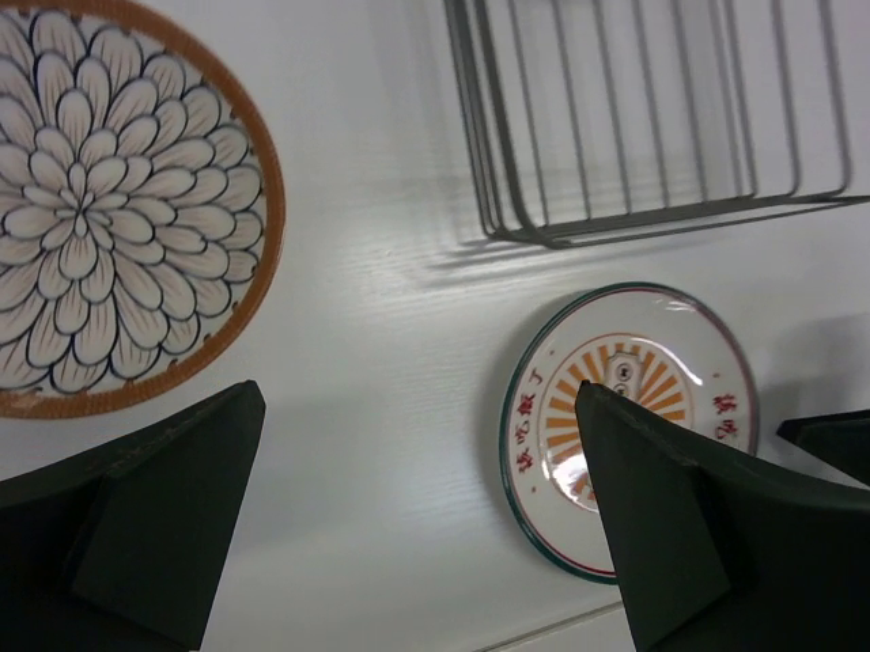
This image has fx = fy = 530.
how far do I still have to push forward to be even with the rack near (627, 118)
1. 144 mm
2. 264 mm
2

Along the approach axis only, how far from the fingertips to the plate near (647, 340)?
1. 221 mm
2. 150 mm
2

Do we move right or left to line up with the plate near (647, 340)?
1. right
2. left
1

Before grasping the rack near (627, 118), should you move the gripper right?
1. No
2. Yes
2

